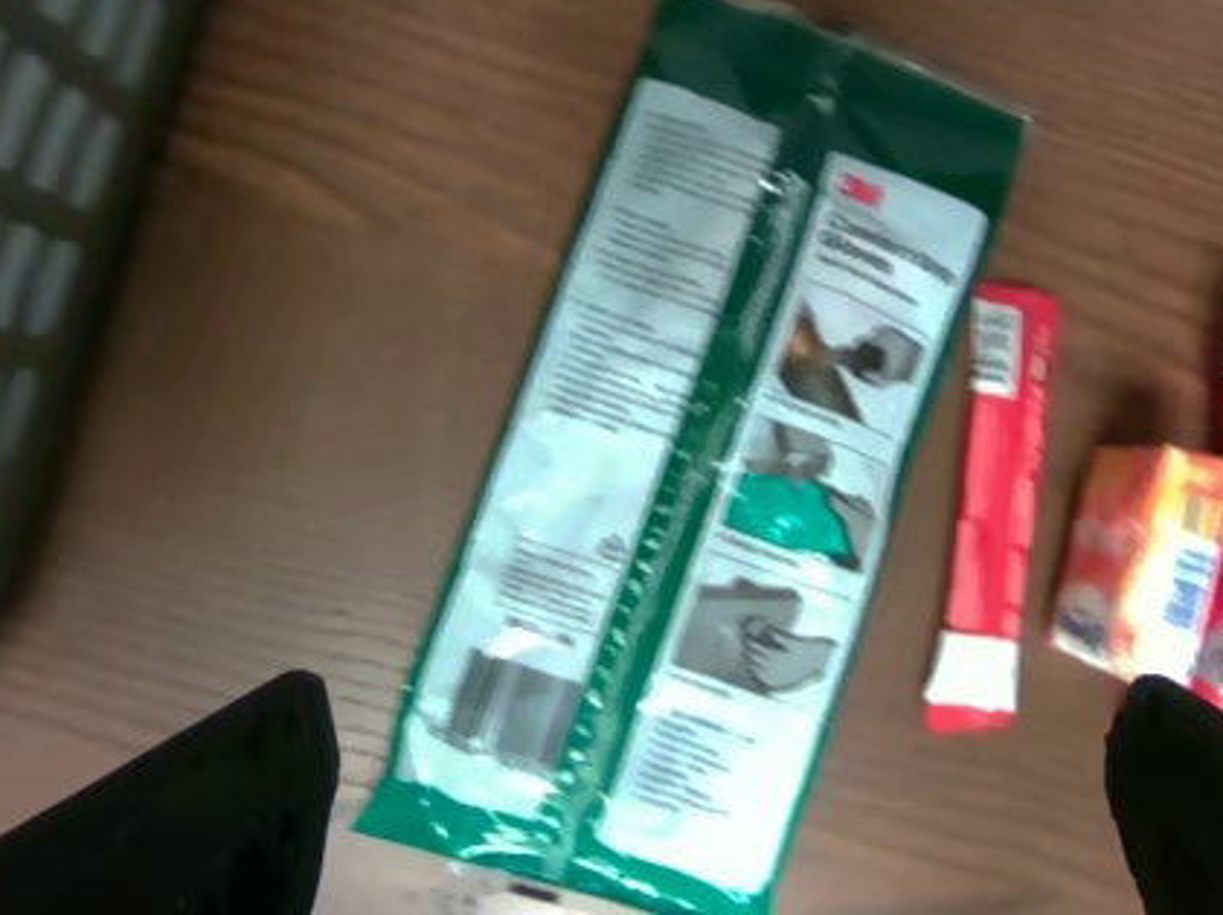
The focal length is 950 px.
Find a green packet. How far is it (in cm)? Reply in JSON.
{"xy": [646, 620], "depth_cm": 30.5}
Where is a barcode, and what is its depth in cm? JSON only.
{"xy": [512, 707], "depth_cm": 29.8}
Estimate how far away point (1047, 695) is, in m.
0.336
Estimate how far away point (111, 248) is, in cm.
29.0
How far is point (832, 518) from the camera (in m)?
0.312
